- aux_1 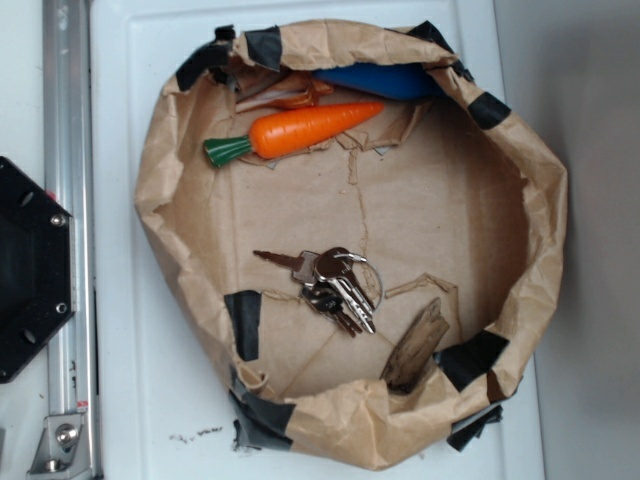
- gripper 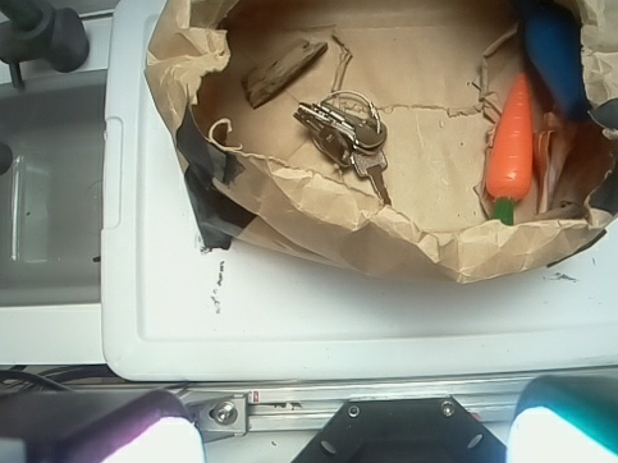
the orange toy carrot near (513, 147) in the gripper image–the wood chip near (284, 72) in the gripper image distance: 168mm
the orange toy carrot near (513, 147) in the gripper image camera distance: 274mm
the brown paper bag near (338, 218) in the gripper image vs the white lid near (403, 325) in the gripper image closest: the brown paper bag
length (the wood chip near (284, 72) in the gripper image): 68mm
